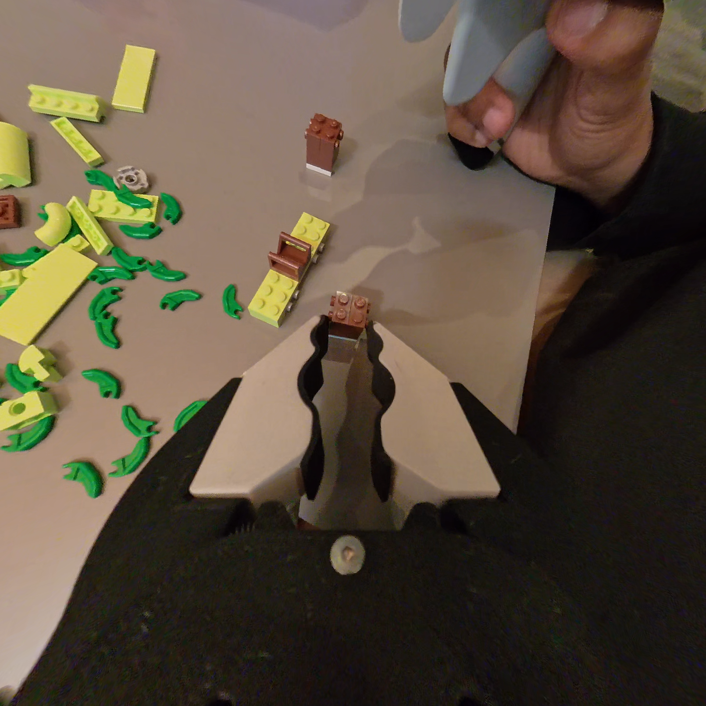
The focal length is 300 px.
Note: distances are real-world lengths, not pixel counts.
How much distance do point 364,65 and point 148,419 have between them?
0.269 meters

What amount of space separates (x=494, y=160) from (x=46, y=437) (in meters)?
0.299

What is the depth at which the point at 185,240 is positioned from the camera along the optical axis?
0.525 ft

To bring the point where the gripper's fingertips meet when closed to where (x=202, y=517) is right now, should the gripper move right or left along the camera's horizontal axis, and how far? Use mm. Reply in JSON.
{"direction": "left", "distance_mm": 30}

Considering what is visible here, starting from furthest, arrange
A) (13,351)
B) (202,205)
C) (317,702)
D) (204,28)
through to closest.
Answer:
(204,28), (202,205), (13,351), (317,702)

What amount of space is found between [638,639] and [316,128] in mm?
259

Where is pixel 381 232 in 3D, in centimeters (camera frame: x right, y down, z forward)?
(1.7, -7.3, 18.0)

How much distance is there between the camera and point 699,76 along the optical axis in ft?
4.897

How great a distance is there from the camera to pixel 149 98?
0.178 meters

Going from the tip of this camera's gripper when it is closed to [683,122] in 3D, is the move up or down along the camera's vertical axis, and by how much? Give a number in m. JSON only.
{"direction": "up", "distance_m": 0.119}

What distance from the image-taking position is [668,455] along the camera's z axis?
0.118 meters

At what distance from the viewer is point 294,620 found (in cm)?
4.3

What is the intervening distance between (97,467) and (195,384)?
0.166 feet

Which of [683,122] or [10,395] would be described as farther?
[683,122]

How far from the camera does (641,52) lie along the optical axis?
0.112 m

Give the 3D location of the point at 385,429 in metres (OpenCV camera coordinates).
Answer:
(0.009, 0.020, 0.078)

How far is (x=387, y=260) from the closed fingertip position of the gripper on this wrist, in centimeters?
5.1

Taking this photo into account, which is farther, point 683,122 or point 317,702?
point 683,122

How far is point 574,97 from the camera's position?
0.481 ft

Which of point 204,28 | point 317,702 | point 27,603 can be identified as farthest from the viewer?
point 204,28

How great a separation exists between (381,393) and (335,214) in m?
0.123

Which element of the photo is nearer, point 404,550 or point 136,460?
point 404,550

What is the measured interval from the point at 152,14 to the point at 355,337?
0.841ft

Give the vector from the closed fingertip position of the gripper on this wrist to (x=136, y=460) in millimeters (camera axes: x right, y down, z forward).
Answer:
(-94, 61, -24)

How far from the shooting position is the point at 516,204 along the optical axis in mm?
202

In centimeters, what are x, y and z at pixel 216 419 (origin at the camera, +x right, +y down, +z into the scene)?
(-3.7, 1.8, 8.1)

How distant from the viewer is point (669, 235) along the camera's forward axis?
19.9 centimetres
